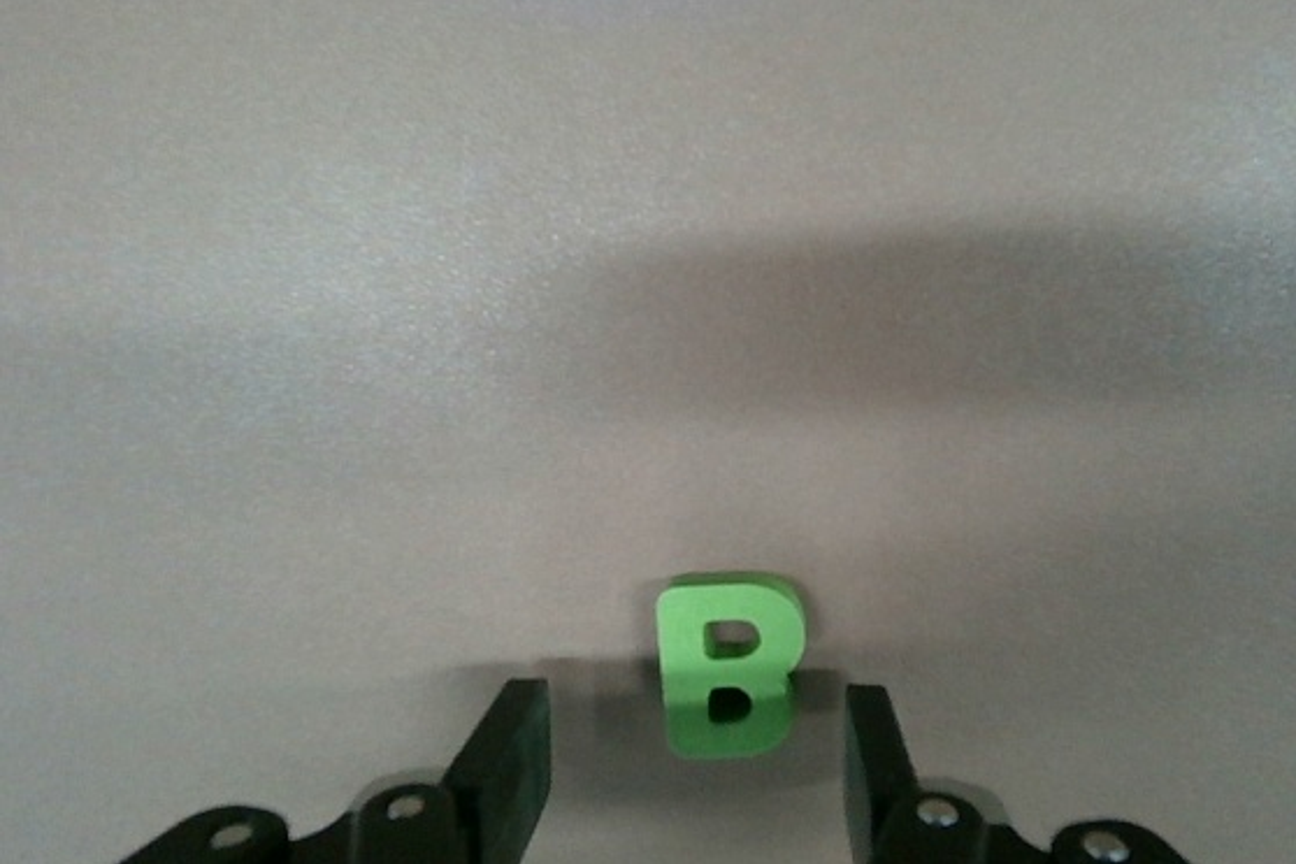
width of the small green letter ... 0.9 inches
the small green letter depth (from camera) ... 6.3 inches
